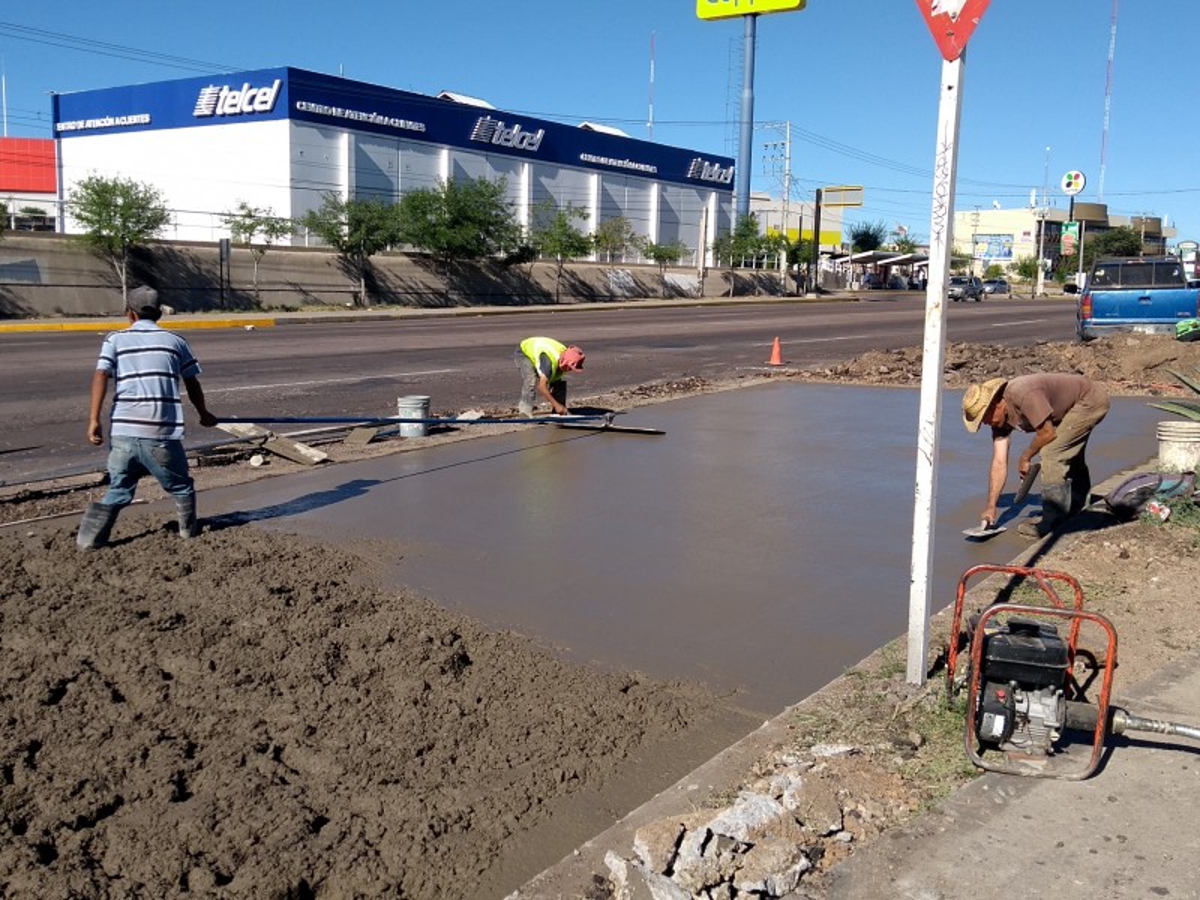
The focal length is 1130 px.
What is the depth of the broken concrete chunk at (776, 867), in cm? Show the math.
Edges: (736, 871), (807, 870)
Real size ~ 20.9 cm
Size in the image = sqrt((807 - 736)**2 + (871 - 870)**2) = 71 px
Distance from the camera = focal length * real size / size in the image = 1130 * 20.9 / 71 = 332.6 cm
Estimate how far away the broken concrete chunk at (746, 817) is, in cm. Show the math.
Edges: (725, 836), (771, 797)
Real size ~ 18.8 cm
Size in the image = sqrt((771 - 725)**2 + (836 - 797)**2) = 60 px
Distance from the camera = focal length * real size / size in the image = 1130 * 18.8 / 60 = 354.1 cm
